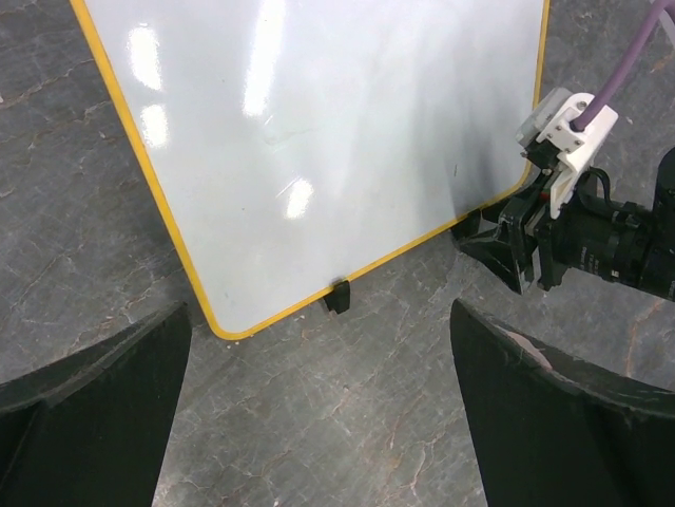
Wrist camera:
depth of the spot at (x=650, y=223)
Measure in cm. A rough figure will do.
31 cm
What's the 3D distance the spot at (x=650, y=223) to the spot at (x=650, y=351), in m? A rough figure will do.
0.29 m
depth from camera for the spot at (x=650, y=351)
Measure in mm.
522 mm
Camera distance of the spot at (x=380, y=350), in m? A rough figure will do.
0.42 m
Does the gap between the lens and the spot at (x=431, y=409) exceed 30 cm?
Yes
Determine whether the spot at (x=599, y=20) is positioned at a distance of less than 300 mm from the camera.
No
